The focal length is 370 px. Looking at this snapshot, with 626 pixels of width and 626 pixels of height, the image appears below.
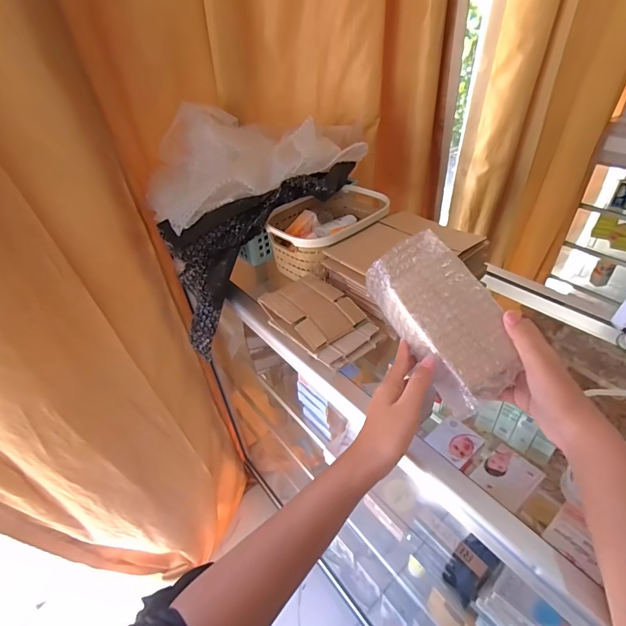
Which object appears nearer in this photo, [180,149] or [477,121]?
[180,149]

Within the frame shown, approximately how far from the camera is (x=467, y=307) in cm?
37.4

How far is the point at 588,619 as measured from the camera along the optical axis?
0.950ft

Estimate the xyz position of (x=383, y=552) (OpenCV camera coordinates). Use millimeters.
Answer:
(138, 468, 720)

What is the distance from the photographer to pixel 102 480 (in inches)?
30.35

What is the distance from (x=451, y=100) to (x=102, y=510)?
3.965 feet

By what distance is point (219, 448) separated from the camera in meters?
1.216

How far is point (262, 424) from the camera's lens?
136.5 cm

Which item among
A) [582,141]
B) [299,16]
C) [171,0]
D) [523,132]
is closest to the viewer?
[171,0]

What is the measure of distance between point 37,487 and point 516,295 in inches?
37.38

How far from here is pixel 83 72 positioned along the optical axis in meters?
0.539

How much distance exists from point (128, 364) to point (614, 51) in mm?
1576

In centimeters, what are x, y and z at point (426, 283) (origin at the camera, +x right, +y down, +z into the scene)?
(12.1, -3.1, 39.0)

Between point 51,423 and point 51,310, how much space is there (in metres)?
0.217

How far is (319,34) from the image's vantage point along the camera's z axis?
0.733m

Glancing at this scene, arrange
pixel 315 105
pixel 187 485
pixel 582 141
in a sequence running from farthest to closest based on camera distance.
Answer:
pixel 582 141 > pixel 187 485 > pixel 315 105

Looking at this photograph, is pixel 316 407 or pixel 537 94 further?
pixel 537 94

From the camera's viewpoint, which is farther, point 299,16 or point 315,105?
point 315,105

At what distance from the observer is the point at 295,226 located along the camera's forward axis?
0.694m

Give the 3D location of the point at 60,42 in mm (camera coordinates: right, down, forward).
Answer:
(-337, -362, 494)

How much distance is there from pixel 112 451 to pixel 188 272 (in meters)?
0.402

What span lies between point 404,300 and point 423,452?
0.171 m

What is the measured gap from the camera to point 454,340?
14.44 inches
